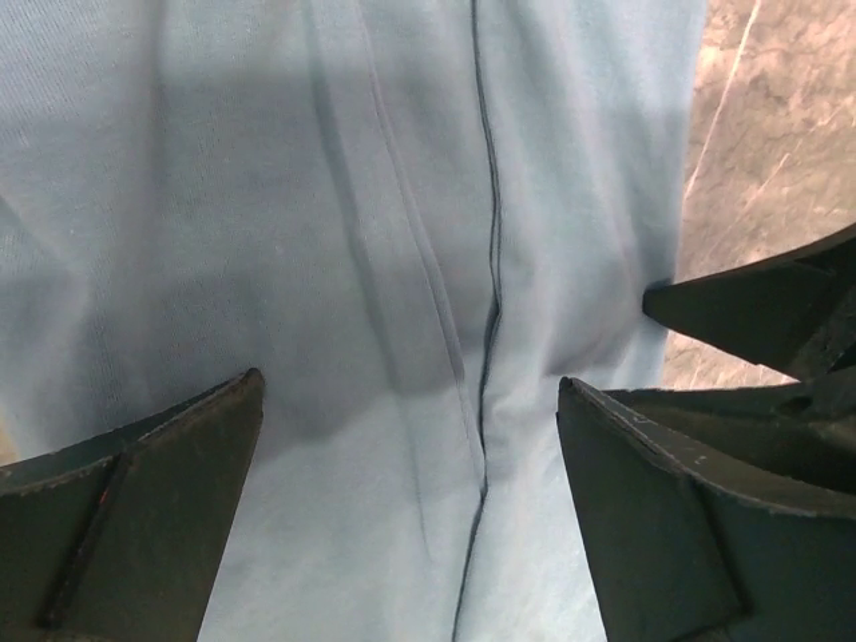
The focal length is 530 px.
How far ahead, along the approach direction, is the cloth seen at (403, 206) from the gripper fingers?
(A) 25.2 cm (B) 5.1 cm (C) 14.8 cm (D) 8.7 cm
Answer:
(B) 5.1 cm
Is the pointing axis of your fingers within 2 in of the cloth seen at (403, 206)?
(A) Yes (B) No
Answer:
(A) Yes
